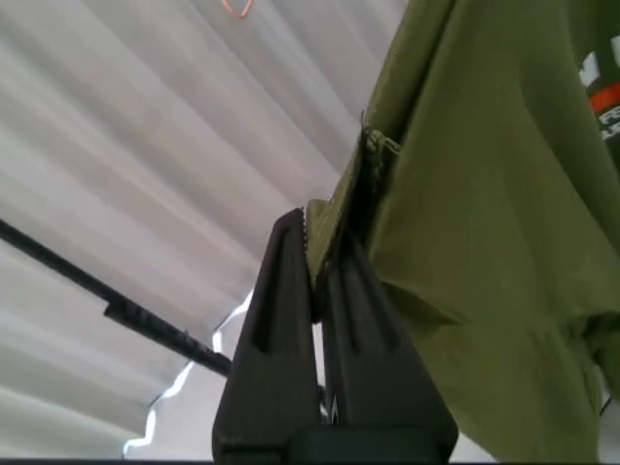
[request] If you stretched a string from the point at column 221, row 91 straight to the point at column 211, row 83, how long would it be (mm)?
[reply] ~41 millimeters
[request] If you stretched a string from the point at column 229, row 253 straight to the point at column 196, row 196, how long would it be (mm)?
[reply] ~266 millimeters
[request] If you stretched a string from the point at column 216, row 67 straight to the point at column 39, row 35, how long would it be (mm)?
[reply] ~476 millimeters
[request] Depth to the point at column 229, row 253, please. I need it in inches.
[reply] ~60.1 inches
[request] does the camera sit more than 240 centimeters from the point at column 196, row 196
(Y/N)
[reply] N
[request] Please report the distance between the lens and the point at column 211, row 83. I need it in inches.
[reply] ~49.7 inches
